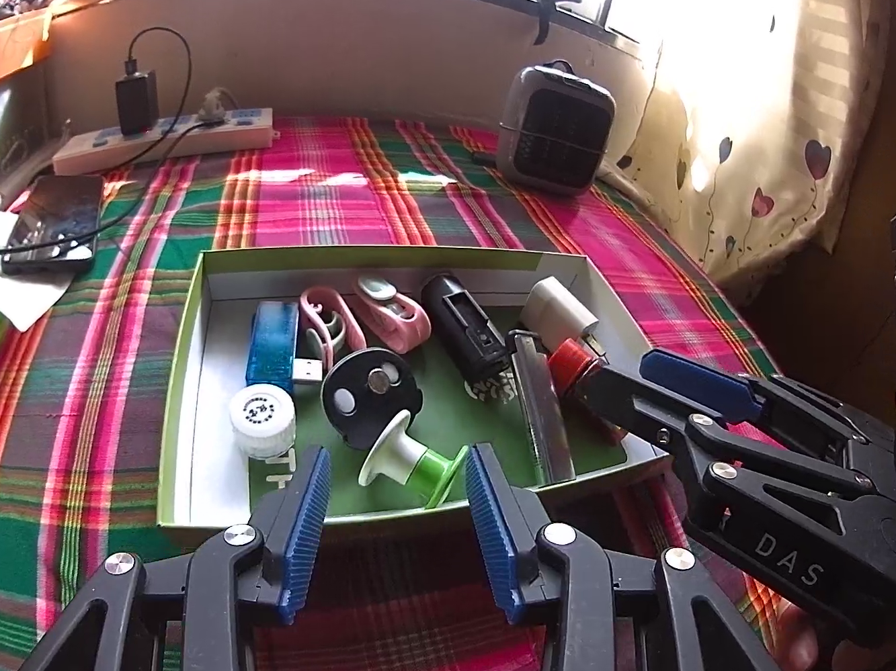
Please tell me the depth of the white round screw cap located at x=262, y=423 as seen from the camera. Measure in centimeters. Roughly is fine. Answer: Approx. 16cm.
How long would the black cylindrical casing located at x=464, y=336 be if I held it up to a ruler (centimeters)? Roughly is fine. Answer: Approx. 6cm.
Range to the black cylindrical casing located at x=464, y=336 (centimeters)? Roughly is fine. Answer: Approx. 21cm.
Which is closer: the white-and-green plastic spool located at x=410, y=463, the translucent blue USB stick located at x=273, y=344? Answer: The white-and-green plastic spool.
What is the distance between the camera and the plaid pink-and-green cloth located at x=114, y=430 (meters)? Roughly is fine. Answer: Approx. 0.16m.
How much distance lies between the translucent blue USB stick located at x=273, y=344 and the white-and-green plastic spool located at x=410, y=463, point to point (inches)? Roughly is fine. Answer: Approx. 3in.
